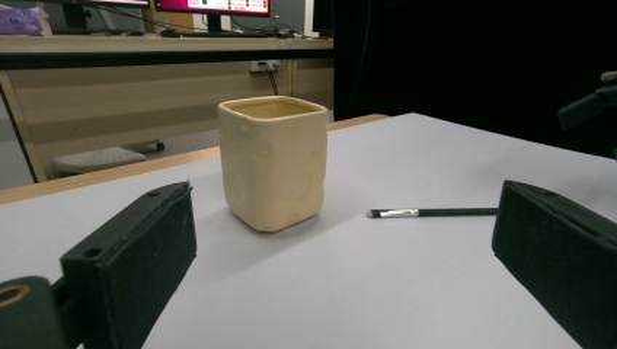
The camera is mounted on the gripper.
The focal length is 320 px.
grip width for the cup: 10 cm
the cup longest dimension: 14 cm
